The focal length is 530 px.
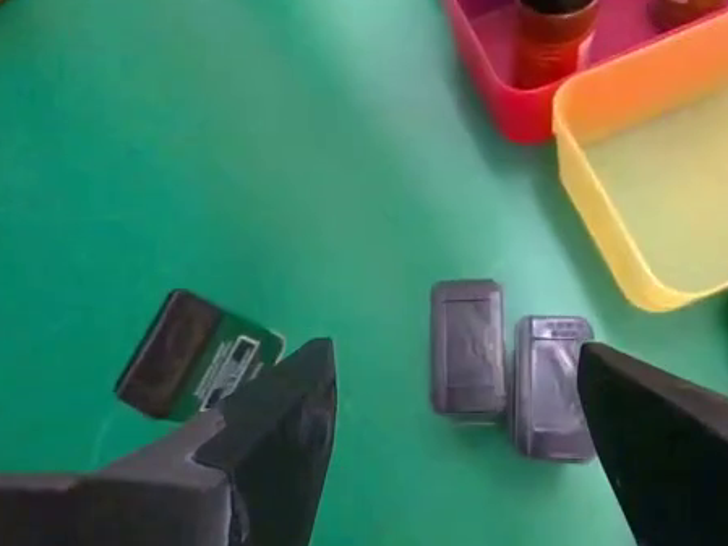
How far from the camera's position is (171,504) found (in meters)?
0.050

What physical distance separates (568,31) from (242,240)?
0.235 metres

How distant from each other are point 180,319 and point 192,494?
8.49 inches

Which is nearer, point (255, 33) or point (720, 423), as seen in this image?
point (720, 423)

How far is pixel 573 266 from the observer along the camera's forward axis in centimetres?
29.9

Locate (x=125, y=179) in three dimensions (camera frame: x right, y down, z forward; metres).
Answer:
(-0.174, -0.069, 0.404)

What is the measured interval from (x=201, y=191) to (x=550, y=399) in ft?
0.923

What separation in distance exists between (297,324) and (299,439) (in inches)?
9.82

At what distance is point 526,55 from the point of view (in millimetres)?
292

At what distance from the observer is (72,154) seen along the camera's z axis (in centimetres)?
42.5

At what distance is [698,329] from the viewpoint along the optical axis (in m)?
0.270

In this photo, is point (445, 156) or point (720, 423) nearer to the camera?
point (720, 423)

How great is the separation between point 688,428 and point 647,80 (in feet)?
0.880

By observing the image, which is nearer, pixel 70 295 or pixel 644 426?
pixel 644 426

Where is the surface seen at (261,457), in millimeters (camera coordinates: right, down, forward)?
(-13, 24, 69)

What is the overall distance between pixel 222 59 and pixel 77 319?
220mm

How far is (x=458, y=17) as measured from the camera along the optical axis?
301 millimetres

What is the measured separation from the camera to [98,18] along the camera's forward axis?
46.9cm

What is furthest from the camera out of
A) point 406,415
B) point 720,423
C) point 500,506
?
point 406,415

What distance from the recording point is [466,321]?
221 millimetres

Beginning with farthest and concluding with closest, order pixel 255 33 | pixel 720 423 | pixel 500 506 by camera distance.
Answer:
1. pixel 255 33
2. pixel 500 506
3. pixel 720 423

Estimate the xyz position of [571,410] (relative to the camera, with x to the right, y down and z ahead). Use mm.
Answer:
(81, 54, 198)

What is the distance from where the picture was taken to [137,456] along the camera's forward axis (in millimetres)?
64
